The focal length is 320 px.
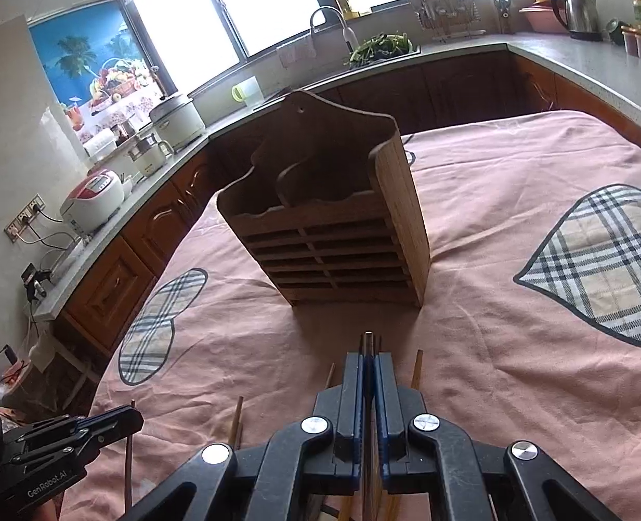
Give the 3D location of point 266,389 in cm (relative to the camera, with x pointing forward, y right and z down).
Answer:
(26.3, -4.9, 11.2)

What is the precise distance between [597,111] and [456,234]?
1.586 ft

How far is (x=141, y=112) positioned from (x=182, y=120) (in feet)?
2.18

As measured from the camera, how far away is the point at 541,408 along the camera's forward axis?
0.15 m

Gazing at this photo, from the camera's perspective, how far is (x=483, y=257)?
26.4 centimetres

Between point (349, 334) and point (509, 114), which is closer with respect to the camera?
point (349, 334)

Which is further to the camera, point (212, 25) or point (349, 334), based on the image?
point (212, 25)

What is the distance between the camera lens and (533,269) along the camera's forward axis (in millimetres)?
227

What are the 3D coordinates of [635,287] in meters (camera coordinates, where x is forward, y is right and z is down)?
(0.157, 0.242, 0.017)

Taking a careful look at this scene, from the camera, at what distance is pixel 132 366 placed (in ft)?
1.22

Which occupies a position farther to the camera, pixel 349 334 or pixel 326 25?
pixel 326 25

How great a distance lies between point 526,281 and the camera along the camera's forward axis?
0.22m

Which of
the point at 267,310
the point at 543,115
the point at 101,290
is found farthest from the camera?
the point at 101,290

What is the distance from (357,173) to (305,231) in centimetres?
6.2

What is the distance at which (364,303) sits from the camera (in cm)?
28.4

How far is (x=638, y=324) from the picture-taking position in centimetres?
13.9

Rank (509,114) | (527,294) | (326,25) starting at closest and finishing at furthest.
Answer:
(527,294) < (509,114) < (326,25)

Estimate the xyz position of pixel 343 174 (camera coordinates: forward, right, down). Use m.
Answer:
(0.251, 0.018, -0.069)

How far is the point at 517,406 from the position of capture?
0.520 ft

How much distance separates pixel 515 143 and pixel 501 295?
286 mm

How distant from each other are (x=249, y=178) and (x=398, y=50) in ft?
4.20

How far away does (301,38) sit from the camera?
149.4 cm

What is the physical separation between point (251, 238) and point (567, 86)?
0.76 meters
